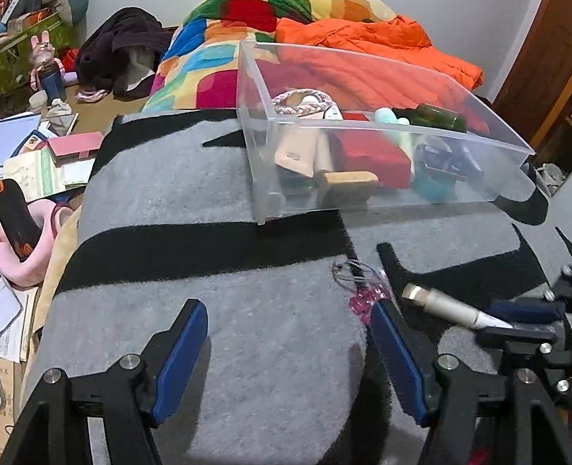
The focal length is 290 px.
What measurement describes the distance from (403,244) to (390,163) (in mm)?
58

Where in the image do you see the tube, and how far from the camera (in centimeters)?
(446, 305), 15.1 centimeters

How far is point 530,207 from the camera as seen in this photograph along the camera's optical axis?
261 millimetres

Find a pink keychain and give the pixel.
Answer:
[366,300]

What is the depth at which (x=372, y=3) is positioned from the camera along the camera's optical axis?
71.2cm

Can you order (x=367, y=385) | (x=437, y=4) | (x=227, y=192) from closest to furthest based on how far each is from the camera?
(x=367, y=385) < (x=227, y=192) < (x=437, y=4)

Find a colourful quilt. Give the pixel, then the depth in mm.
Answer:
(271, 14), 646 mm

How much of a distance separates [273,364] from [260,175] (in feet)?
0.329

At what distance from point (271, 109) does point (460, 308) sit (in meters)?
0.157

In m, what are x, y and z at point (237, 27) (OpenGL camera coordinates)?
(-0.129, 0.536, -0.615)

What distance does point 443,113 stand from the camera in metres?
0.248

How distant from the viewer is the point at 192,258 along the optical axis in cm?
16.2

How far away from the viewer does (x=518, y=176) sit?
290 millimetres

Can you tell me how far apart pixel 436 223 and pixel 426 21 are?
6.550ft

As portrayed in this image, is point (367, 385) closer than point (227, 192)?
Yes

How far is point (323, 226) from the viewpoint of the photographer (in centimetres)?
19.4

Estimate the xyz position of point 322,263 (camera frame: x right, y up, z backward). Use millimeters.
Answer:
(22, -19, -174)

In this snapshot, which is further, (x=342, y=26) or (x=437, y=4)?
(x=437, y=4)

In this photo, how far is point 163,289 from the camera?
5.77 inches

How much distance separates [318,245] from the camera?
7.20 inches

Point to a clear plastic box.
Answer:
(386,153)

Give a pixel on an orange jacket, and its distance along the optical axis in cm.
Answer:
(385, 52), 51.8 cm
